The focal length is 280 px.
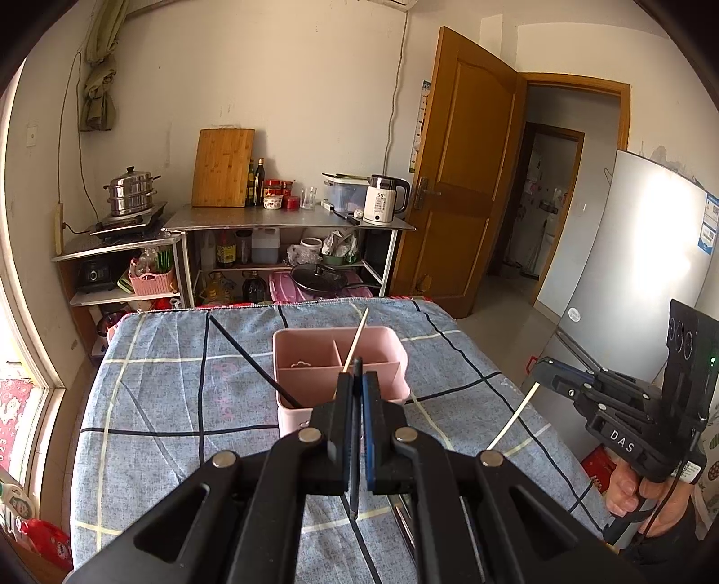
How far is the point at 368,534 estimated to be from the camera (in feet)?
0.775

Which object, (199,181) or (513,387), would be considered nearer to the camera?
(513,387)

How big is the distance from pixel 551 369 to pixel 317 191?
1.593m

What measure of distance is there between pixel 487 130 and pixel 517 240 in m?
2.392

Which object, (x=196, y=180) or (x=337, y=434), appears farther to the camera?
(x=196, y=180)

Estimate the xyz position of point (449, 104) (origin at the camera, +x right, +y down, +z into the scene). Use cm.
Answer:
(50.7, -110.8, 113.3)

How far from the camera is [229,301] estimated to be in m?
1.522

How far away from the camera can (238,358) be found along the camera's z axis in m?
0.448

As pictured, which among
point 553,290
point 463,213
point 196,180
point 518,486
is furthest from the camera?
point 553,290

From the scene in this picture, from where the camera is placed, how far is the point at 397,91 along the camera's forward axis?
4.338 feet

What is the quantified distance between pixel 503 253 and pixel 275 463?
3.688 meters

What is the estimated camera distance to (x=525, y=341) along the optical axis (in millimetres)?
1987

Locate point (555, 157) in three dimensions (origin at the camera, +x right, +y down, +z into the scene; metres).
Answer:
(2.459, -1.860, 2.355)

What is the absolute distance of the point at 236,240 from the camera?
139.2 centimetres

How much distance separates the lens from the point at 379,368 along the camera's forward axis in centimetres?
32.3

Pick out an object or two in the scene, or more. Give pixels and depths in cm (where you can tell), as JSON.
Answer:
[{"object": "white electric kettle", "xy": [381, 199], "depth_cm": 123.6}, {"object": "thin black chopstick", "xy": [355, 449]}, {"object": "pink plastic divided caddy", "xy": [395, 355], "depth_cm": 34.0}, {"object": "blue-grey checked tablecloth", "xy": [179, 404], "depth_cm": 33.3}, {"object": "bamboo cutting board", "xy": [221, 166], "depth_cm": 120.2}]

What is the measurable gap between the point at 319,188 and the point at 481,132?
1.056m

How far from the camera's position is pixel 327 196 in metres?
1.568
